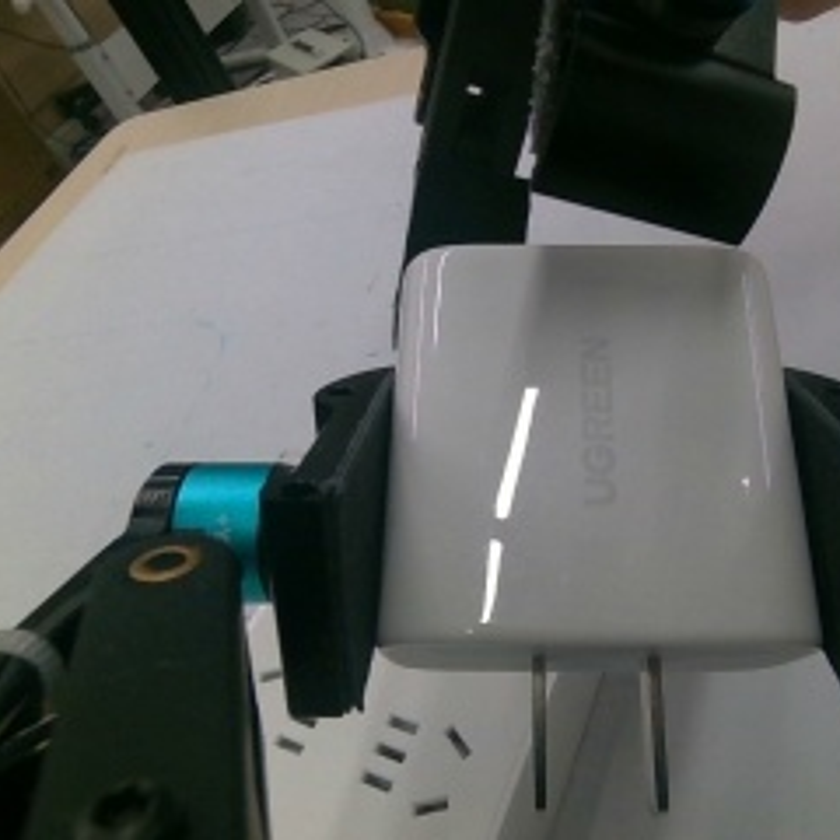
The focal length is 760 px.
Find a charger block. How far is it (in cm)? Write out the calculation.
Position in the image: (600, 544)
Endpoints: (393, 456), (792, 456)
Size in the image = 792 - 393 = 399 px
Physical size: about 4.1 cm
Distance from the camera = focal length * physical size / size in the image = 760 * 4.1 / 399 = 7.8 cm
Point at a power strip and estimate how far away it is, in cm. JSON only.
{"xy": [407, 771], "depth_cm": 16.4}
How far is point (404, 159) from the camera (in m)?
0.41
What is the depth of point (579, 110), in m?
0.09
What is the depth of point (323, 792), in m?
0.17
